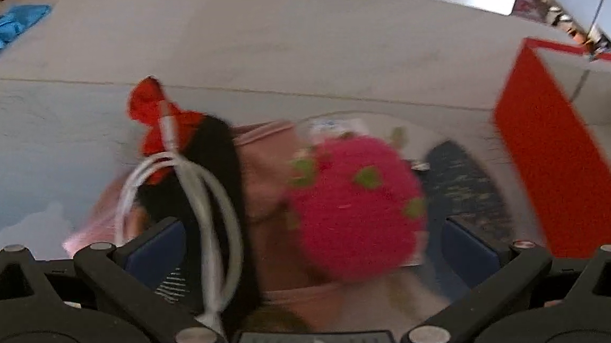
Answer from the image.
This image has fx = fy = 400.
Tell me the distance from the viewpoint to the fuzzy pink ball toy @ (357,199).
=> Approximately 9 in.
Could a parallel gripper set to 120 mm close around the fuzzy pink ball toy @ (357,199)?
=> yes
